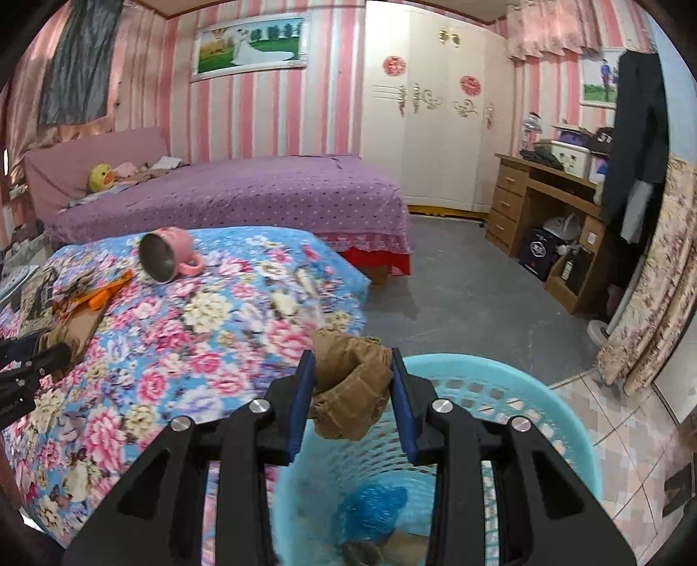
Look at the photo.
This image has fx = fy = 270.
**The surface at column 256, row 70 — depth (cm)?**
203.2

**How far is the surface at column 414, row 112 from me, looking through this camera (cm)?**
195.7

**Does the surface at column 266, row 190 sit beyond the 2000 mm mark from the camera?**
no

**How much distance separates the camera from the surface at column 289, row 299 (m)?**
0.309

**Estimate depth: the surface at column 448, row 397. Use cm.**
23.9

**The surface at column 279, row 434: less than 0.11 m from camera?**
yes

